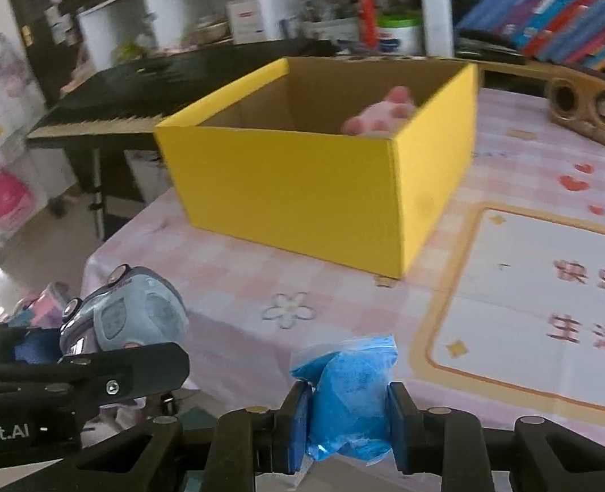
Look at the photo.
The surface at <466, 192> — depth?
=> 0.399 meters
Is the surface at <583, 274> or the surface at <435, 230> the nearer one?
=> The surface at <583, 274>
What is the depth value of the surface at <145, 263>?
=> 0.406 meters
